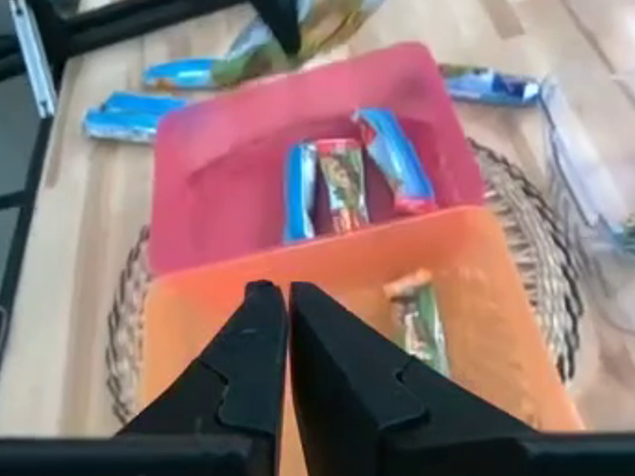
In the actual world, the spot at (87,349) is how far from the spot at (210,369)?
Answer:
0.484 metres.
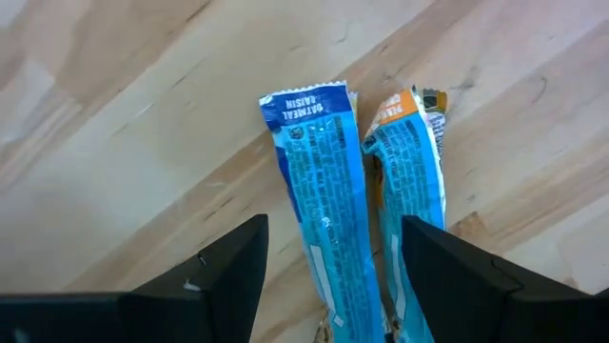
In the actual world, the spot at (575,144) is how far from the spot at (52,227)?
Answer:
0.229 metres.
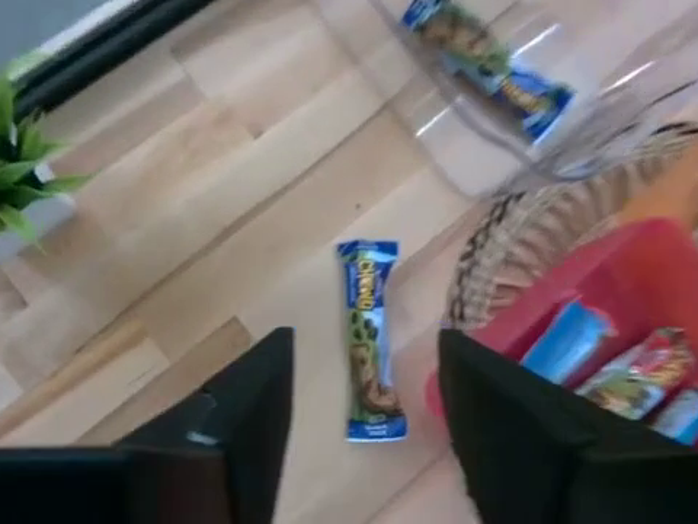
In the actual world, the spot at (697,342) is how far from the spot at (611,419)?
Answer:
0.329 metres.
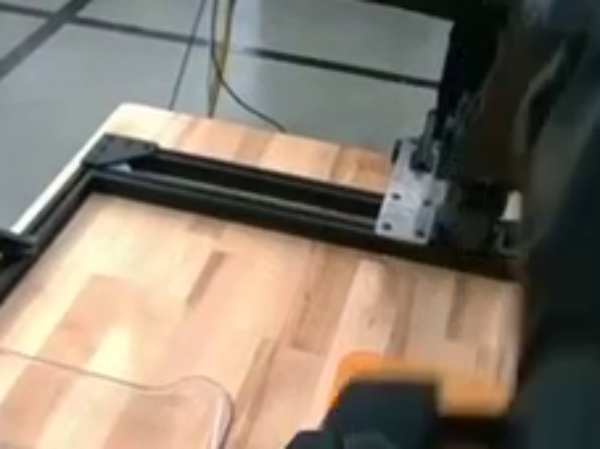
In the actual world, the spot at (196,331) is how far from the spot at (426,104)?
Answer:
2.392 metres.
